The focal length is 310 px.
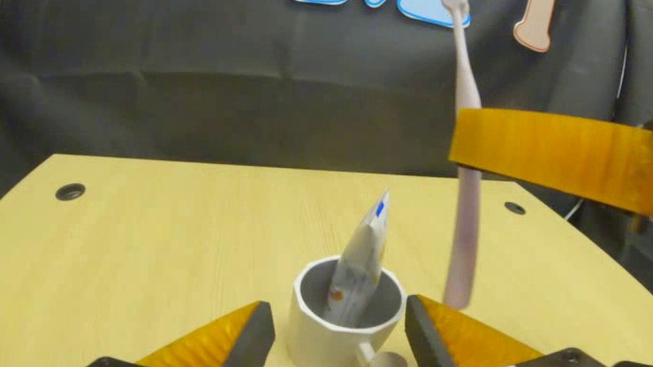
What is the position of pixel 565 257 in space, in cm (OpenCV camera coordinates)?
(46.1, 16.6, 43.9)

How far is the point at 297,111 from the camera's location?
58.2cm

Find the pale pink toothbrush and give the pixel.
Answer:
(460,246)

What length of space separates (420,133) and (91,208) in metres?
0.65

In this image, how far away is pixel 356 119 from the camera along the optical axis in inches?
23.66

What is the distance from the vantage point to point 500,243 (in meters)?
0.47

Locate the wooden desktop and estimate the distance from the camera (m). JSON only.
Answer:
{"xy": [139, 246], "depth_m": 0.330}

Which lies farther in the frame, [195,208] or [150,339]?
[195,208]

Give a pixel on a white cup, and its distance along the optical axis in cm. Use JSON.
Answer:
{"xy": [338, 338], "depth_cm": 18.6}

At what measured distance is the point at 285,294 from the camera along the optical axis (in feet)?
1.03

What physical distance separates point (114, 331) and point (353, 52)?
2.000 ft

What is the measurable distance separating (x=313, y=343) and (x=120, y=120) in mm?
632

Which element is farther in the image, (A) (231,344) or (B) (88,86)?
(B) (88,86)

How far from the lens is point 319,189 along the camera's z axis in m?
0.56

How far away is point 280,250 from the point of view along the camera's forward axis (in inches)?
15.09

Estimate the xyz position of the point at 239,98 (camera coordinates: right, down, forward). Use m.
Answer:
(-0.171, -0.189, 0.557)

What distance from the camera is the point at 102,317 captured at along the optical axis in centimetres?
21.7

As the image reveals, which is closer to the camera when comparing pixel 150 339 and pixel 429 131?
pixel 150 339

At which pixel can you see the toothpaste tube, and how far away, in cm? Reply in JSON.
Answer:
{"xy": [362, 258], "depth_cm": 18.3}

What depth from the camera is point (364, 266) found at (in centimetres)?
18.5

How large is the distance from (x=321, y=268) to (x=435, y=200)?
419mm
